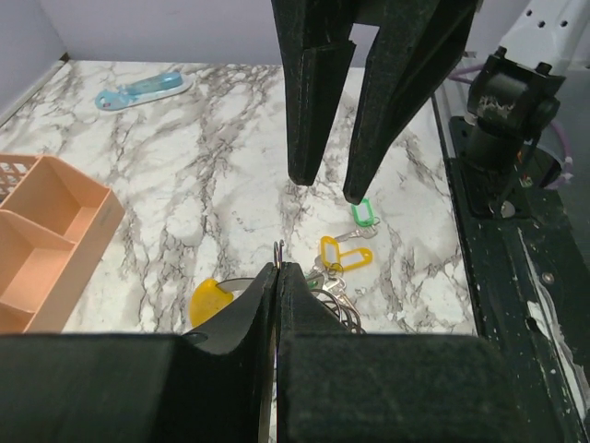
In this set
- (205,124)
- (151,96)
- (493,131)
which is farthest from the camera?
(151,96)

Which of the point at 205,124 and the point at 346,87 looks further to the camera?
the point at 346,87

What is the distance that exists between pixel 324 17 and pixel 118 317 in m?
0.36

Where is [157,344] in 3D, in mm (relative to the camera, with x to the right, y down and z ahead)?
(-13, 11, 33)

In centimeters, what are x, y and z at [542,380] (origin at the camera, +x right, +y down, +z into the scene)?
(22.1, 13.9, 32.3)

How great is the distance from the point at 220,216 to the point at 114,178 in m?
0.18

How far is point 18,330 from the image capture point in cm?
34.7

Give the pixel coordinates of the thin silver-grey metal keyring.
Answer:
[278,247]

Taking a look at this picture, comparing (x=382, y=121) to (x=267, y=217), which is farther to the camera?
(x=267, y=217)

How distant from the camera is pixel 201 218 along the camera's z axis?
1.490 feet

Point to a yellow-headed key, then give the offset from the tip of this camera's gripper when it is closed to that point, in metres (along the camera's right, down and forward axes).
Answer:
[210,300], offset (-0.035, 0.017, 0.026)

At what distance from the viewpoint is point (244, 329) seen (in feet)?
0.26

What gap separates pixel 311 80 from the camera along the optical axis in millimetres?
121

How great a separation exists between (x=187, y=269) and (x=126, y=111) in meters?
0.36

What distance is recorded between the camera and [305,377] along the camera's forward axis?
0.102ft

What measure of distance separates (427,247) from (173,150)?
0.38m

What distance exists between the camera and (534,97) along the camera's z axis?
14.34 inches

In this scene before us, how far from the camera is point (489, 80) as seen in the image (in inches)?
15.30

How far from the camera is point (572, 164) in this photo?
49.1 centimetres
